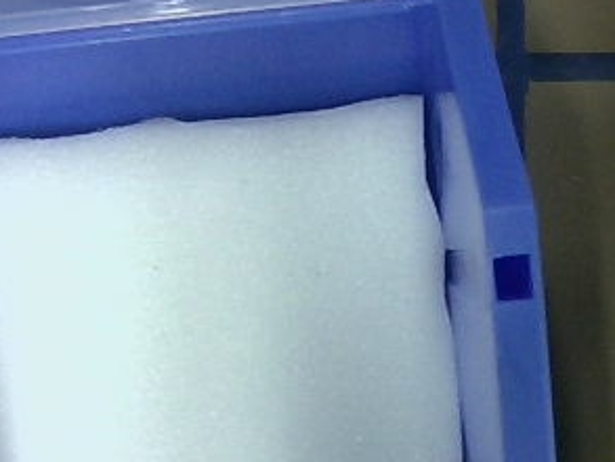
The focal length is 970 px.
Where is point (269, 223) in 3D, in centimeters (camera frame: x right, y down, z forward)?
(-1.2, -0.2, 31.9)

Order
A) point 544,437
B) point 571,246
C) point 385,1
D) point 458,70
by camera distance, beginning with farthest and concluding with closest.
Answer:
point 571,246, point 385,1, point 458,70, point 544,437

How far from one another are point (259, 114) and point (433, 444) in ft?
0.407

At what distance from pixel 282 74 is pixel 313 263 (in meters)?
0.061

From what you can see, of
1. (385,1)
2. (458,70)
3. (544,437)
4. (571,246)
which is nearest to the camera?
(544,437)

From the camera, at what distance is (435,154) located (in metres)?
0.308

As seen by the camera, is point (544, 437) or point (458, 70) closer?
point (544, 437)

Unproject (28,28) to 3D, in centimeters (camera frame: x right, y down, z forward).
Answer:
(-8.0, -5.8, 29.2)

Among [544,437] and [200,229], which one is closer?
[544,437]

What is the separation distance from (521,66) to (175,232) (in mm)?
136

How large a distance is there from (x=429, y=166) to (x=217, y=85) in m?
0.072

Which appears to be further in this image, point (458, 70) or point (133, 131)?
point (133, 131)

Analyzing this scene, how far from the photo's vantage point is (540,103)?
346 mm

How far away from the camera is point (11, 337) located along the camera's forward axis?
0.325 metres

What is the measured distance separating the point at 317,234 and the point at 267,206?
1.9cm

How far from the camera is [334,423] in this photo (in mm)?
319

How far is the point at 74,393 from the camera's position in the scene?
0.324m

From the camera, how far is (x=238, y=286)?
1.051ft

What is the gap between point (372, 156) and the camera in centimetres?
31.5

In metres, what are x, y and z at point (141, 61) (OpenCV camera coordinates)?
(-0.049, -0.050, 0.301)

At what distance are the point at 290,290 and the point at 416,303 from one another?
0.041 metres

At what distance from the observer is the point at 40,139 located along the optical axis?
32.6cm

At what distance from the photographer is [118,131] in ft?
1.064
